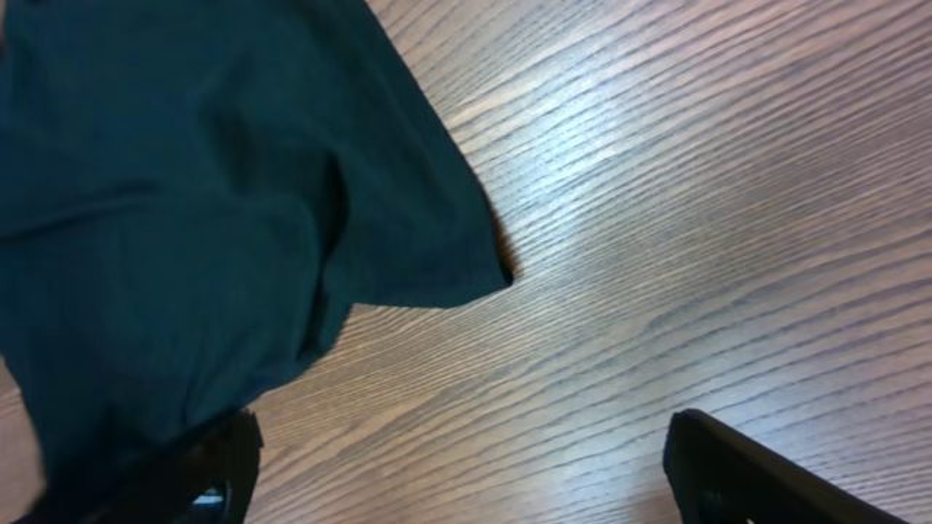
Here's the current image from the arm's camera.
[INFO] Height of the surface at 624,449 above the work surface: 0.000 m
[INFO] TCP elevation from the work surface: 0.202 m
